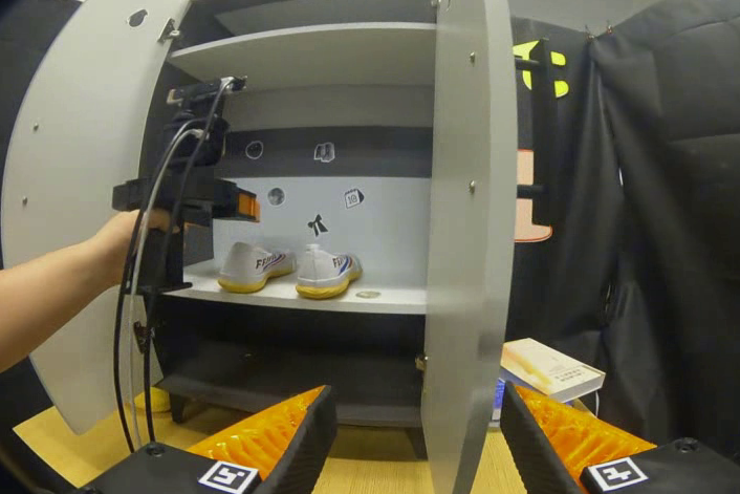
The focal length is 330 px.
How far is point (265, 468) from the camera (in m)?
0.07
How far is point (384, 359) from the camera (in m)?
0.62
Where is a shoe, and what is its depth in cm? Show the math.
Location: (328, 271)
Endpoints: (298, 267), (350, 282)
Apparent size = sqrt((350 - 298)^2 + (282 - 267)^2) = 54 px
Actual size ≈ 7.2 cm
Depth = focal length * actual size / apparent size = 330 * 7.2 / 54 = 44.0 cm
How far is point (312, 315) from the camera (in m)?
0.67
